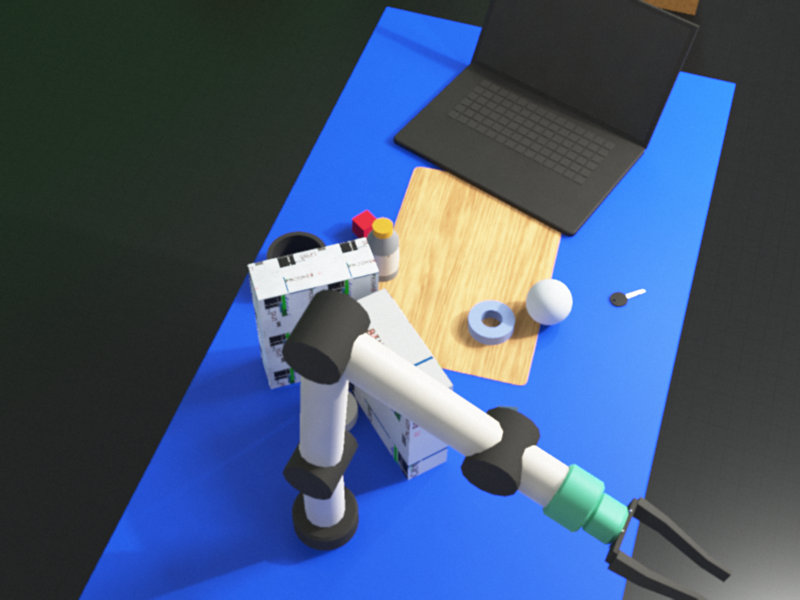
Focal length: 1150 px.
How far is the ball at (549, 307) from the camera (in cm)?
166.1
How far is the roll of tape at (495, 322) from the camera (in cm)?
167.5
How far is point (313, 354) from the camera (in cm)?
111.7
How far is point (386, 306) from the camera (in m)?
1.47
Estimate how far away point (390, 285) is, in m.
1.73
